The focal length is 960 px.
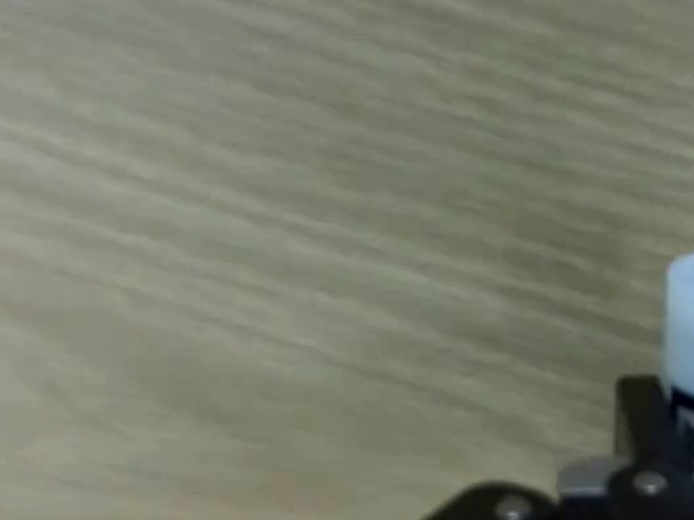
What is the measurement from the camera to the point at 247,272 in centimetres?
20.1

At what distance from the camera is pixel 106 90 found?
0.636 ft

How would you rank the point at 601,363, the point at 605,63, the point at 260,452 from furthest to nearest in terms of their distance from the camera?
1. the point at 260,452
2. the point at 601,363
3. the point at 605,63

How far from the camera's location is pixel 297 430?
212mm

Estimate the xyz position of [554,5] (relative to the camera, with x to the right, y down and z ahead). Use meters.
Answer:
(0.037, -0.046, 0.172)

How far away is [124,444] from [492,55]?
0.383 ft

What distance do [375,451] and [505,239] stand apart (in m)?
0.057

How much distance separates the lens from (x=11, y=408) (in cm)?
22.3

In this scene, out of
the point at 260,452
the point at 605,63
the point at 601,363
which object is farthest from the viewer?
the point at 260,452

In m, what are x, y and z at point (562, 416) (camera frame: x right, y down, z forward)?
(0.046, 0.033, 0.199)

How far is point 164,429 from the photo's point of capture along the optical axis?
21.8 centimetres

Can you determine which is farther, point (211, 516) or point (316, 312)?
point (211, 516)

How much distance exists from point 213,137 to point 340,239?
30mm

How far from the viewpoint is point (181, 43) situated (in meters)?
0.188

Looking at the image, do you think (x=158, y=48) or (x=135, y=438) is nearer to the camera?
(x=158, y=48)

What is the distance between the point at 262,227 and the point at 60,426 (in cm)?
6.7

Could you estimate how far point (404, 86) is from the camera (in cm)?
18.2

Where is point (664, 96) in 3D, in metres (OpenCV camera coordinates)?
(0.058, -0.031, 0.173)

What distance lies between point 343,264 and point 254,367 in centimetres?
3.1

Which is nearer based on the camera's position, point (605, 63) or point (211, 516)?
point (605, 63)

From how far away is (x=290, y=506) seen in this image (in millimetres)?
219

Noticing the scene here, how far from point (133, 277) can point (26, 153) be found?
3.0cm

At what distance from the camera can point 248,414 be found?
0.213 m
